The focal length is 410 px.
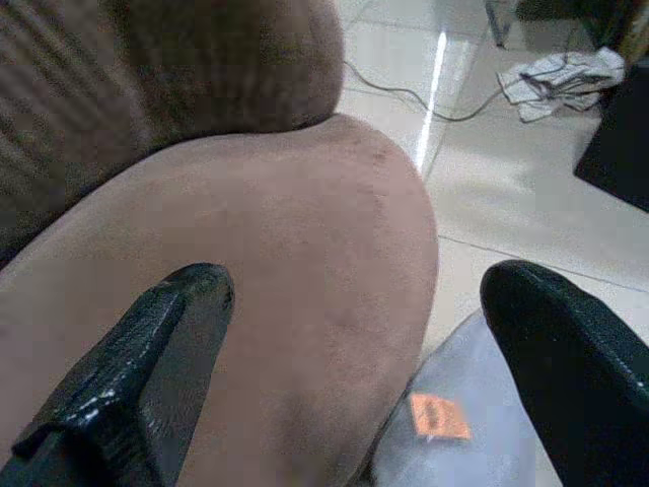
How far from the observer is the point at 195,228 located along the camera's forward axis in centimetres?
52.0

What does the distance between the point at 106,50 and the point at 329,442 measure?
571 mm

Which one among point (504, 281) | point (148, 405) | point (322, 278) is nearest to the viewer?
point (148, 405)

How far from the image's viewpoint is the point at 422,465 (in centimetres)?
36.5

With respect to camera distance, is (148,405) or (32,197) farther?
(32,197)

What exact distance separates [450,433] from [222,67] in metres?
0.558

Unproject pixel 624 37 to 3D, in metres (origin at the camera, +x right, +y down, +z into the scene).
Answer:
(0.940, -0.650, 1.298)

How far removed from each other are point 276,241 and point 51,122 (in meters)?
0.342

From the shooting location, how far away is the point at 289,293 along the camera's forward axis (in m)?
0.452

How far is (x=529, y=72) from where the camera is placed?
1.316m

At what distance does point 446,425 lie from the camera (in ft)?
1.240

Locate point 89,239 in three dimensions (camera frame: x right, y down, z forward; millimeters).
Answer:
(-307, -5, 537)

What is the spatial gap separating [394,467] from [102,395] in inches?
14.38

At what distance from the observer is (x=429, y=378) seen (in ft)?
1.441

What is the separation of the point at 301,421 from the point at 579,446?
0.344 m

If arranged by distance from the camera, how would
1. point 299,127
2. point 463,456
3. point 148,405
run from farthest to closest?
1. point 299,127
2. point 463,456
3. point 148,405

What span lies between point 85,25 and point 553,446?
2.202ft

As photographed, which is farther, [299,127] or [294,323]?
[299,127]

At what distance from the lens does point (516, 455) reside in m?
0.418

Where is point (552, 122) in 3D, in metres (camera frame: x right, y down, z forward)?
(0.684, -0.367, 1.245)

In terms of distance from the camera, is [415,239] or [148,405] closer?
[148,405]

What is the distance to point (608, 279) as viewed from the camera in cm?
89.9

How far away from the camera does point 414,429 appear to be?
381mm
